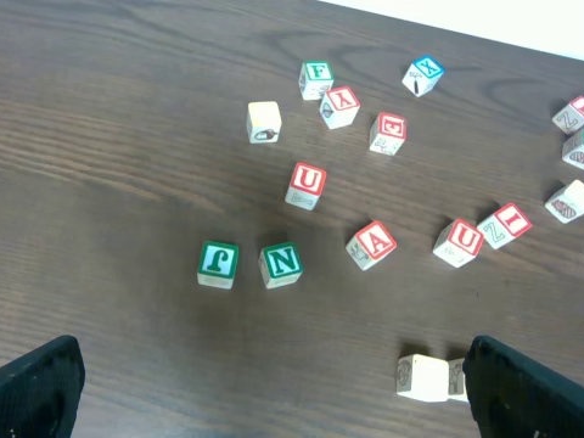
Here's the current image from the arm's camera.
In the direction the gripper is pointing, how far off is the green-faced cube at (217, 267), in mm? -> Something like 206 mm.
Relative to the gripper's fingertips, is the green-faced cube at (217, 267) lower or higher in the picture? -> In the picture, the green-faced cube at (217, 267) appears higher than the gripper's fingertips.
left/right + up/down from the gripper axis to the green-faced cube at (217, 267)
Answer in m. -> Move the gripper 0.044 m to the left and 0.107 m down.
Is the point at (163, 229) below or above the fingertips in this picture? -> In the picture, the point at (163, 229) is above the fingertips.
